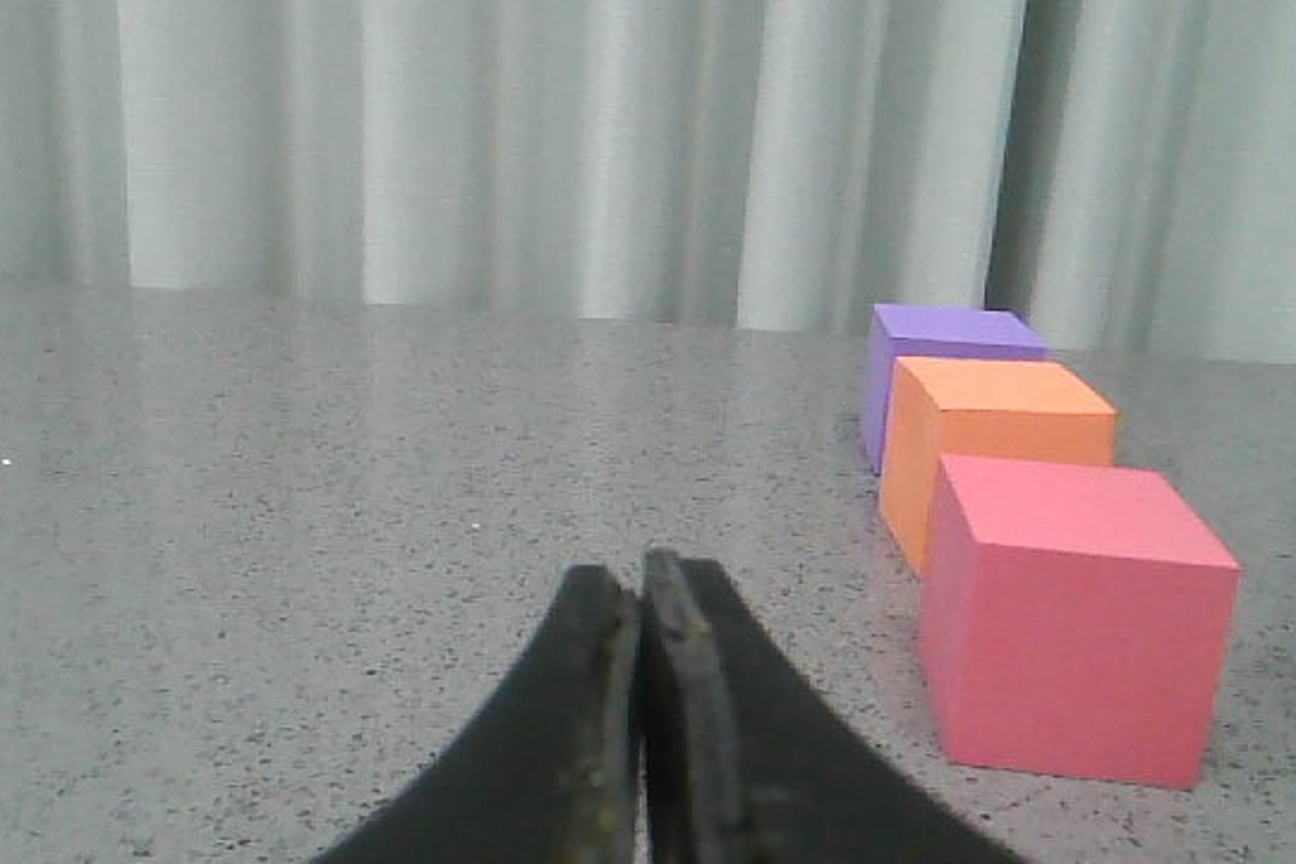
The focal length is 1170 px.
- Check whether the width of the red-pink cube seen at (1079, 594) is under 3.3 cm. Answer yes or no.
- No
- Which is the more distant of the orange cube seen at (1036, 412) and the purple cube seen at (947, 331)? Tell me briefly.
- the purple cube
